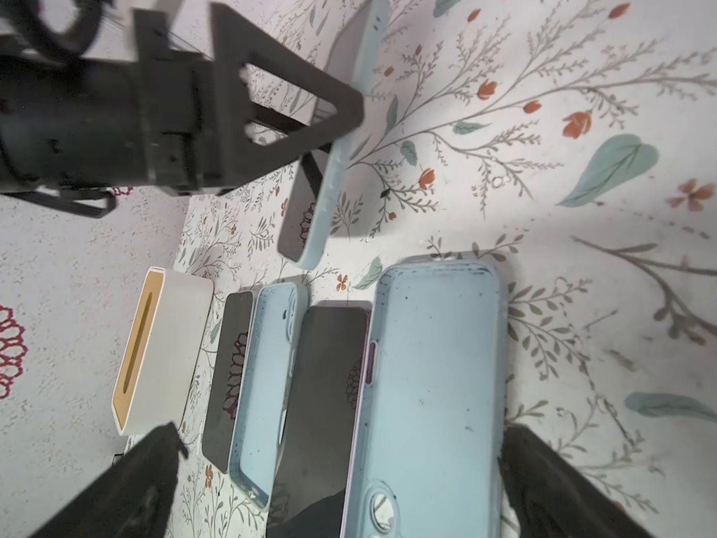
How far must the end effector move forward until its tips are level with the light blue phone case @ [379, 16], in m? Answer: About 0.152 meters.
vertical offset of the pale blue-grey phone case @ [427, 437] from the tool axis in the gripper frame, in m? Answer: Move the gripper 0.058 meters down.
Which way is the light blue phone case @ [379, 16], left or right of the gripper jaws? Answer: Right, that's it.
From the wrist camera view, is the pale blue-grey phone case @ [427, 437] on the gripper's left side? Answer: No.
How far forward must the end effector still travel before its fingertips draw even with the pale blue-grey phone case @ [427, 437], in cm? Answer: Roughly 4.7 centimeters ahead of the tips.
